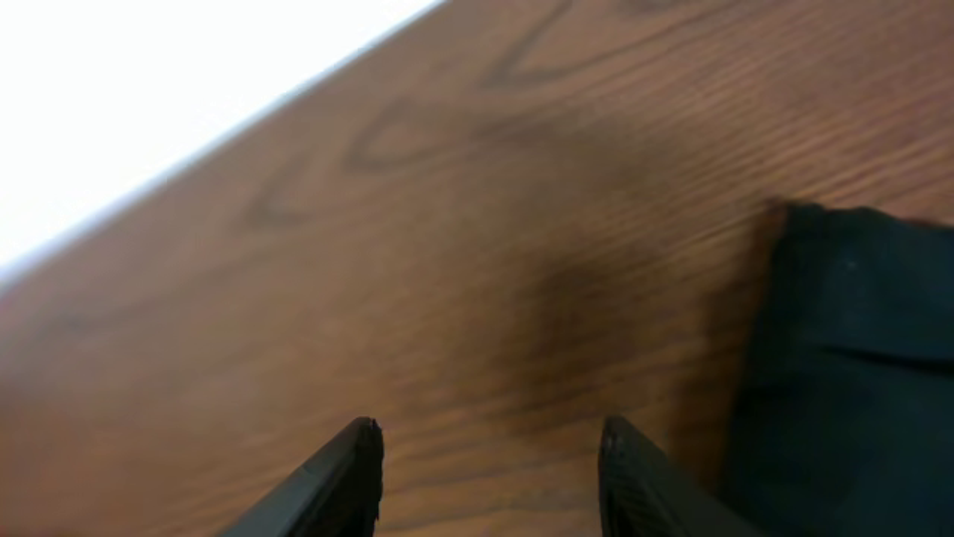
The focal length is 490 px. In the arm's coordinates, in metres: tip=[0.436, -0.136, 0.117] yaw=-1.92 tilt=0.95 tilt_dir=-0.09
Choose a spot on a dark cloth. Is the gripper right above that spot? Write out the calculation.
Dark cloth: at (839, 460)
Where the gripper would land: (577, 473)
Error right in the image ≈ 0.093 m
Error up in the image ≈ 0.003 m
Image right, in the arm's axes = (cos(yaw), sin(yaw)) = (cos(-1.92), sin(-1.92)) = (-0.342, -0.940)
Image up, in the arm's axes = (-sin(yaw), cos(yaw)) = (0.940, -0.342)
Move = error right × image right + error up × image up = 0.093 × (-0.342, -0.940) + 0.003 × (0.940, -0.342) = (-0.029, -0.088) m
Target = tip + move = (0.436, -0.136) + (-0.029, -0.088) = (0.407, -0.224) m
Length of the move = √((-0.029)² + (-0.088)²) = 0.093 m
Lined up (within 0.02 m)? 0.093 ≥ 0.02, so no
